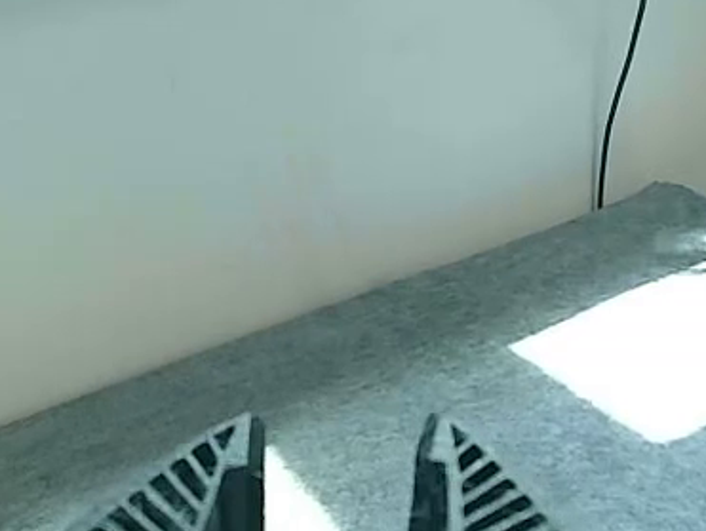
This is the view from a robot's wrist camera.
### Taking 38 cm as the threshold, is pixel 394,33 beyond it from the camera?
Yep.

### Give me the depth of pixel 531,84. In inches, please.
About 22 in from the camera.

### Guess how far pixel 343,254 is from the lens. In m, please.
0.53 m, roughly.

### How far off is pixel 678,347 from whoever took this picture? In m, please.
Close to 0.44 m.

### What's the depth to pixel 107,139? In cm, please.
That's 44 cm.

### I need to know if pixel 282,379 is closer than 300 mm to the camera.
Nope.

